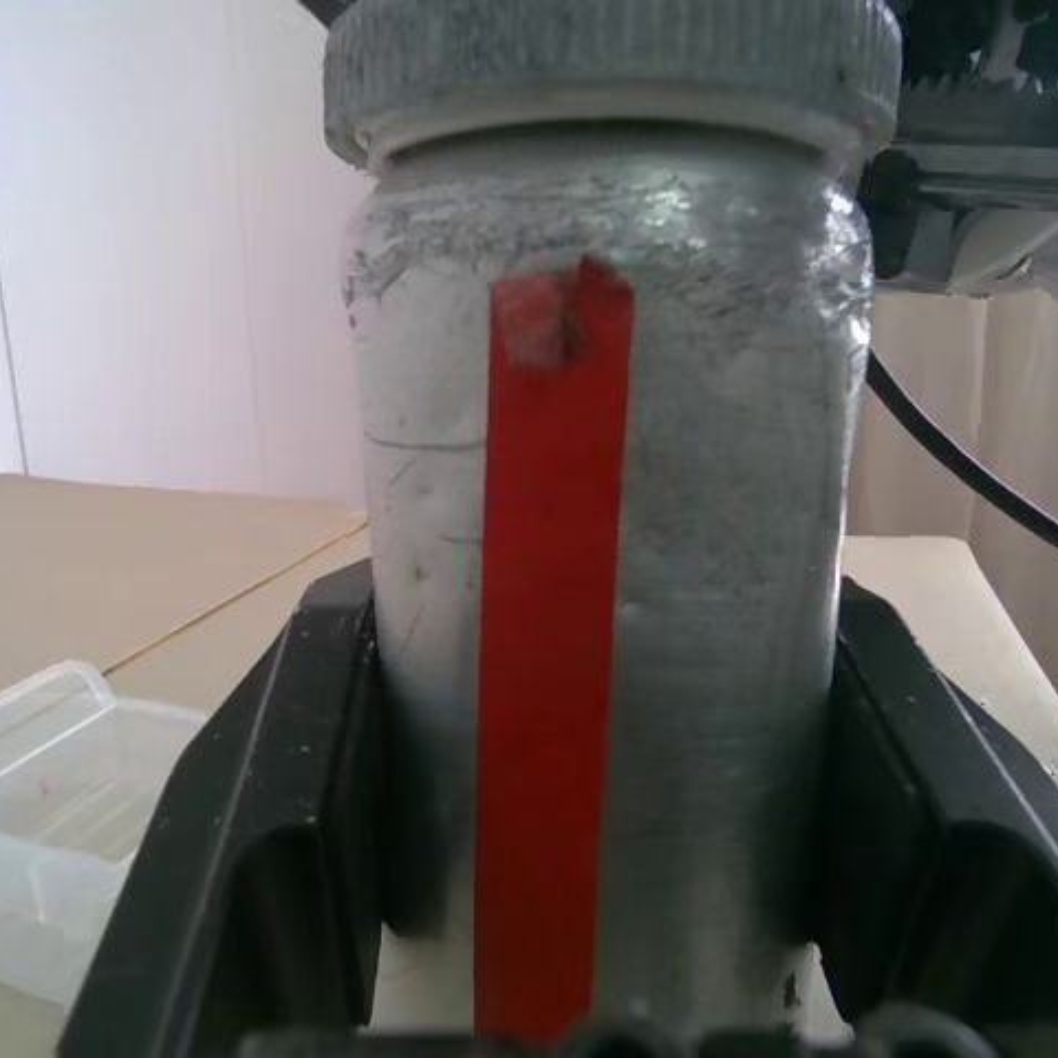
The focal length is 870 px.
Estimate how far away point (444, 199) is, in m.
0.061
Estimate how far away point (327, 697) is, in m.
0.066
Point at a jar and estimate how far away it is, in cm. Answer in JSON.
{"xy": [605, 596], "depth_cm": 6.0}
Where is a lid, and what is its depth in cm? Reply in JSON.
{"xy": [613, 73], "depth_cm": 5.5}
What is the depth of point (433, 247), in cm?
6.1
